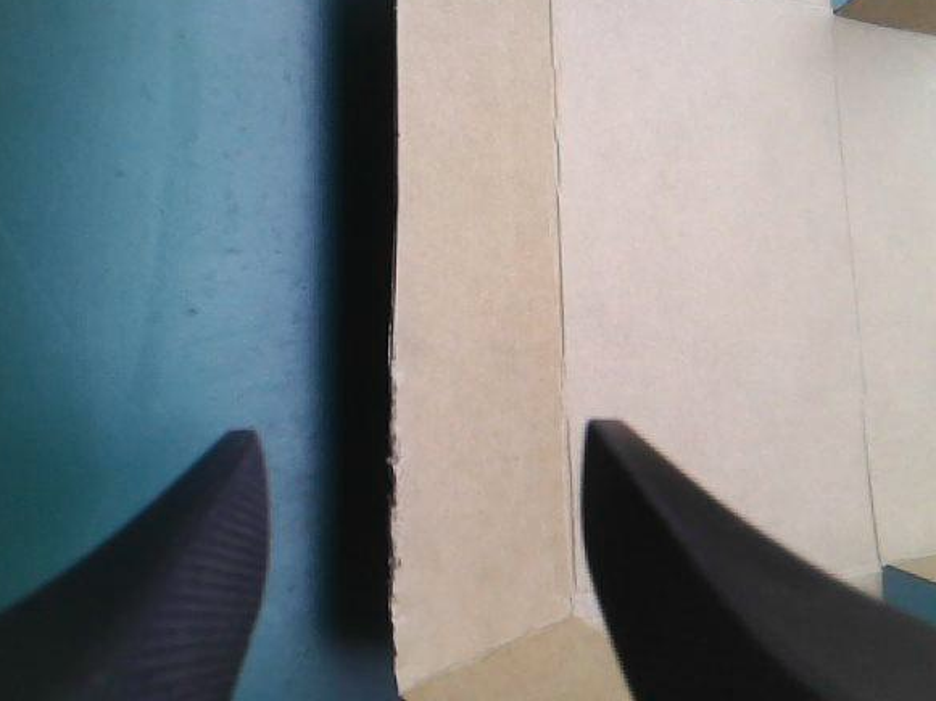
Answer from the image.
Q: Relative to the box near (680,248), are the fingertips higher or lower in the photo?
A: lower
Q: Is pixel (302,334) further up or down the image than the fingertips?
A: up
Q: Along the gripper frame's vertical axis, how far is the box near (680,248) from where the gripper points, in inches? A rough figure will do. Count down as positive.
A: 2
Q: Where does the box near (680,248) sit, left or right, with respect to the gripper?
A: right
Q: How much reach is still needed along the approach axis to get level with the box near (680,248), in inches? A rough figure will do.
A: 9
